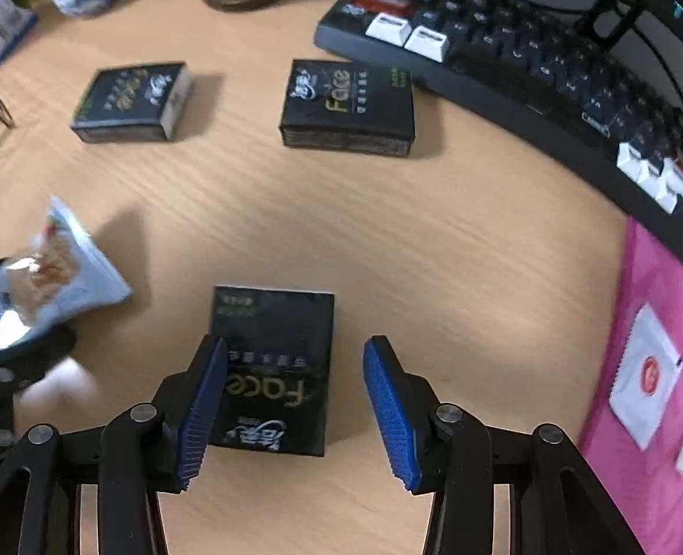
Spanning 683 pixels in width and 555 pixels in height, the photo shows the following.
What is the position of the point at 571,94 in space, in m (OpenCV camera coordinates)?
(0.135, -0.098, 0.154)

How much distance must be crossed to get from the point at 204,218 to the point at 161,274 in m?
0.033

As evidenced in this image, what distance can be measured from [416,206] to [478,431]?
0.362ft

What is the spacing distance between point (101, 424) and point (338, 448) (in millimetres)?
108

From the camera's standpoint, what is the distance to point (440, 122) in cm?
17.4

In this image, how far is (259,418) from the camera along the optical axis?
118 millimetres

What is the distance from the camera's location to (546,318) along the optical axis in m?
0.154

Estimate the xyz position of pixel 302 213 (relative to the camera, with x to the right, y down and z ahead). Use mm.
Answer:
(-17, -28, 158)

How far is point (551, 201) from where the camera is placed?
0.552ft

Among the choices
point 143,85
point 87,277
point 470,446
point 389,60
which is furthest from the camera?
point 389,60

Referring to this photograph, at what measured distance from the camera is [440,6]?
0.165m

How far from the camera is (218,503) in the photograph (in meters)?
0.126

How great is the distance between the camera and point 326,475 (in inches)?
5.23

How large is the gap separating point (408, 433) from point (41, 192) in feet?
0.723

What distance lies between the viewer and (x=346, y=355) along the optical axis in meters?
0.145

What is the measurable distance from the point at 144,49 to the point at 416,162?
194 mm

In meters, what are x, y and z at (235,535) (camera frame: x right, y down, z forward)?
(-0.041, 0.114, 0.123)

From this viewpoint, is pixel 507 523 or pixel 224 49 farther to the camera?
pixel 224 49

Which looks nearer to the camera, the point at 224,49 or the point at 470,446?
the point at 470,446

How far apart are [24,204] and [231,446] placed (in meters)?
0.184

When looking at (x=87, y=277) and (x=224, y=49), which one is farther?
(x=224, y=49)

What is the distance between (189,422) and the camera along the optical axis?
2.95 inches

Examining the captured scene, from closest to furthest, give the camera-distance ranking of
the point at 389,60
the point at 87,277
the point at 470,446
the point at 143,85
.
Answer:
the point at 470,446, the point at 87,277, the point at 143,85, the point at 389,60
